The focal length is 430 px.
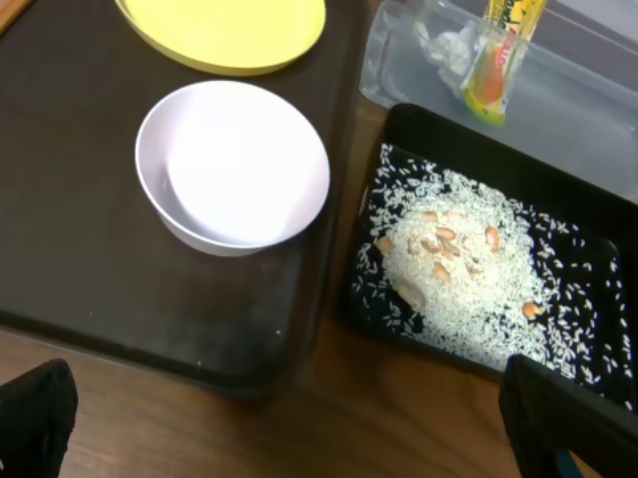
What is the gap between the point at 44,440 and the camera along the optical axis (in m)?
0.084

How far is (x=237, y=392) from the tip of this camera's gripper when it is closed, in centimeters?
17.1

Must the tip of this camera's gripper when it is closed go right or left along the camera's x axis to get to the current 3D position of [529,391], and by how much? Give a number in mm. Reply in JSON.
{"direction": "right", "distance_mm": 48}

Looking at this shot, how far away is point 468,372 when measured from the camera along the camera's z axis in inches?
12.23

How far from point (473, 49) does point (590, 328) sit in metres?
0.251

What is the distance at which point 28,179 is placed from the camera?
25.7cm

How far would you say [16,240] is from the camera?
0.241 m

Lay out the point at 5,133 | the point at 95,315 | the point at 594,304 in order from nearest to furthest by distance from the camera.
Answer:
the point at 95,315, the point at 5,133, the point at 594,304

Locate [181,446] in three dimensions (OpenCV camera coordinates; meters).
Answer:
(-0.076, 0.116, 0.233)

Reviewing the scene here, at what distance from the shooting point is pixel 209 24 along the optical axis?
0.357m

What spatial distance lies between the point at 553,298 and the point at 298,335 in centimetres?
22.1

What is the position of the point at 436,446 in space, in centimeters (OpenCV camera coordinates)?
(7.6, 13.5, 28.6)

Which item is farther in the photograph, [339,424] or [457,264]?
[457,264]

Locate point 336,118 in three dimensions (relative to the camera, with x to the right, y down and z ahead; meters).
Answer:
(0.015, -0.101, 0.365)

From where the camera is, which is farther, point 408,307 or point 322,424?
point 408,307

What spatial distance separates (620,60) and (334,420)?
432 millimetres

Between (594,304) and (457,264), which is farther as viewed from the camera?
(594,304)

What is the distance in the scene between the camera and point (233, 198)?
298 millimetres

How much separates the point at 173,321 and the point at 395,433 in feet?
0.516

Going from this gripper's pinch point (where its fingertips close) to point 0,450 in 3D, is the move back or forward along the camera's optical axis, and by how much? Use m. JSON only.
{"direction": "back", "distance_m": 0.023}

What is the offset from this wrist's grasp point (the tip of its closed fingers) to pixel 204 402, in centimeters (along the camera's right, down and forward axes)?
(-5.8, 6.1, 15.1)

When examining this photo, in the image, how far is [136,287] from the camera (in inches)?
10.05

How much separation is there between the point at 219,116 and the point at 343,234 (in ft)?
0.402

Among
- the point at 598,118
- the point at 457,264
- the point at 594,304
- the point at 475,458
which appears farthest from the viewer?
the point at 598,118

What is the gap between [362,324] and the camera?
11.44 inches

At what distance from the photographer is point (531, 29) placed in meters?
0.381

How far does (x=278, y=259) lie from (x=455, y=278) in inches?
5.45
